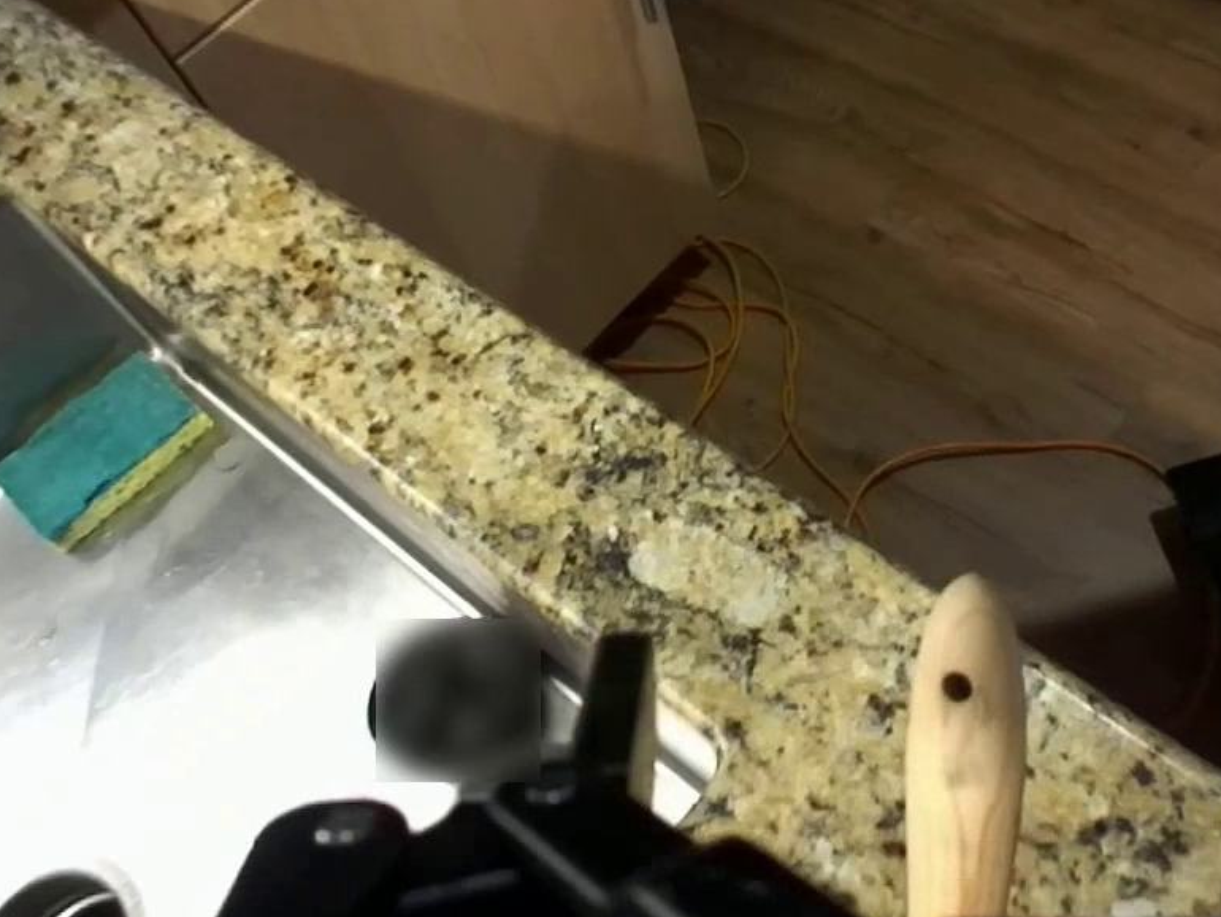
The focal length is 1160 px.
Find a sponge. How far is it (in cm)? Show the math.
Location: (129, 425)
Opposite edges: (24, 516), (175, 385)
Size in the image = √((175 − 24)² + (516 − 385)²) = 200 px
Actual size ≈ 11.1 cm
Distance = focal length × actual size ÷ size in the image = 1160 × 11.1 ÷ 200 = 64.4 cm
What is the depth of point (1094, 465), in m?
1.382
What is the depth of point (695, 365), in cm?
153.6
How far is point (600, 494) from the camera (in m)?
0.452
